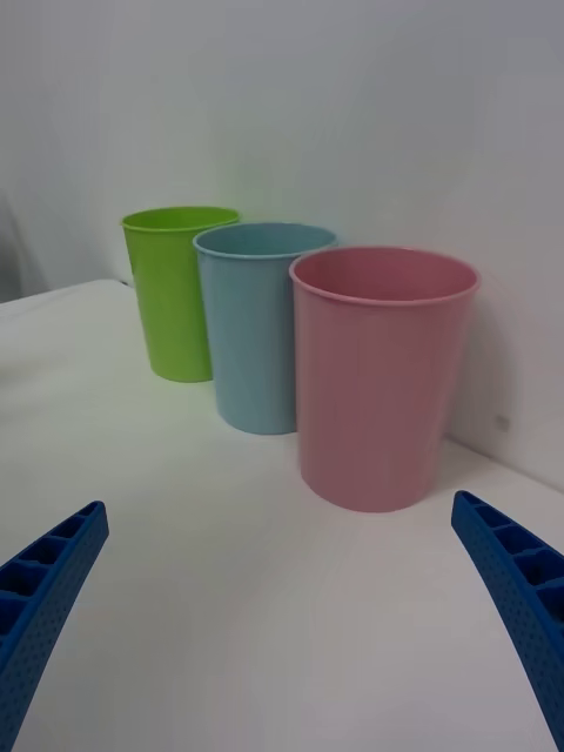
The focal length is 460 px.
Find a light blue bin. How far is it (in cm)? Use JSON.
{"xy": [246, 283], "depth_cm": 46.6}
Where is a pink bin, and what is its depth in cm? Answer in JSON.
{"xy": [378, 356], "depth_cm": 36.6}
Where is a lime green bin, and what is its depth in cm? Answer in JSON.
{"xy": [163, 260], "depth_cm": 58.3}
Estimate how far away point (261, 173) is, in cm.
62.6
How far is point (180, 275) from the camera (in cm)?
59.1
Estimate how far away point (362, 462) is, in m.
0.426
